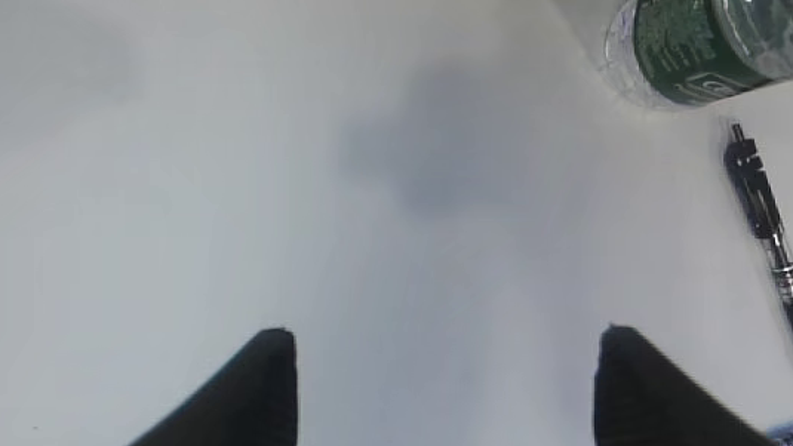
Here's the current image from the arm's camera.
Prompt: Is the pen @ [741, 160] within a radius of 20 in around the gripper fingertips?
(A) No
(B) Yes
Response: B

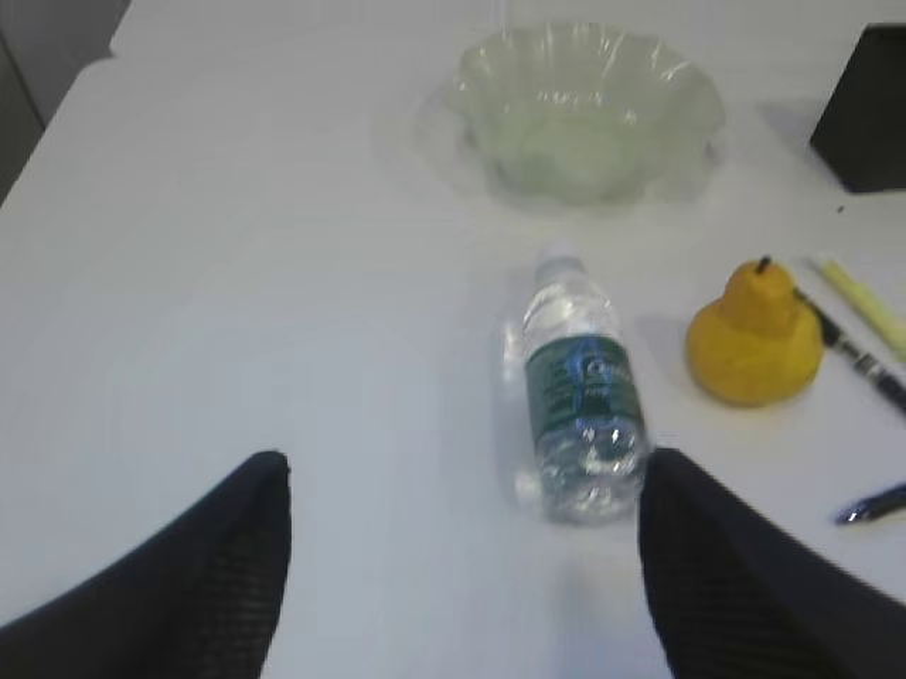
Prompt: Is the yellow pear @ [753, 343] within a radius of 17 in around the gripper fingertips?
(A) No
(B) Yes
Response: B

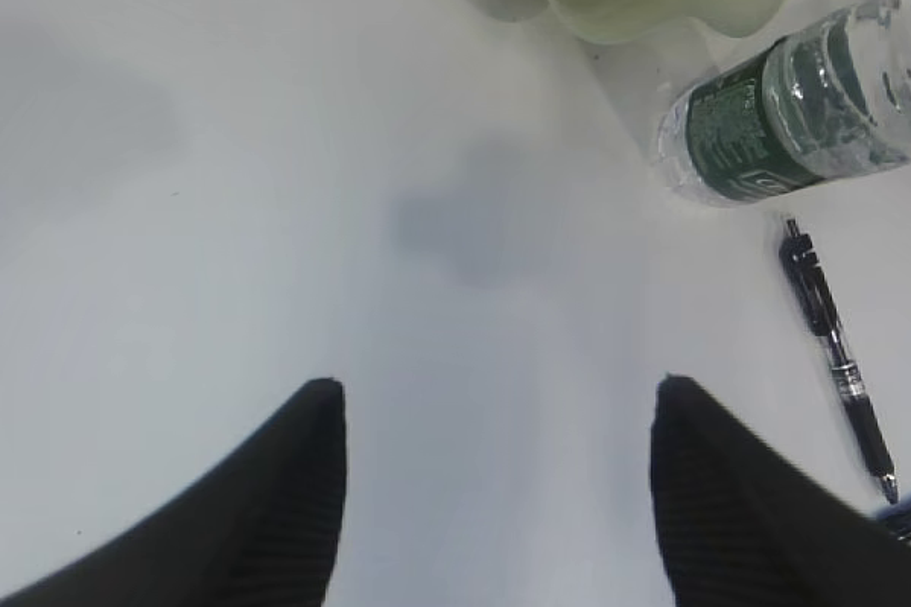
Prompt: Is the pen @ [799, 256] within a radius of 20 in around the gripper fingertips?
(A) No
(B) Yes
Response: B

